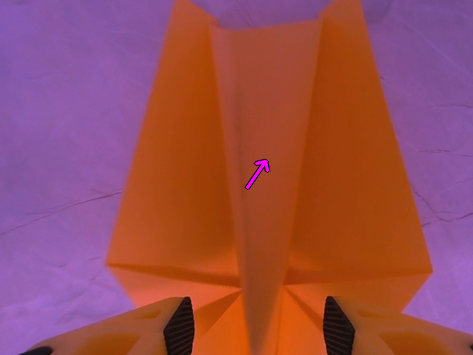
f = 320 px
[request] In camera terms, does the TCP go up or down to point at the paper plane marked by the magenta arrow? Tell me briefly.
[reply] Up, in the image.
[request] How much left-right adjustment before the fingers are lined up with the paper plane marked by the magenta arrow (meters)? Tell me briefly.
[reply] It comes to 0.003 m to the right.
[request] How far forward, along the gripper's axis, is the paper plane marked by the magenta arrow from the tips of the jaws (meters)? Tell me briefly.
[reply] It's 0.051 m.
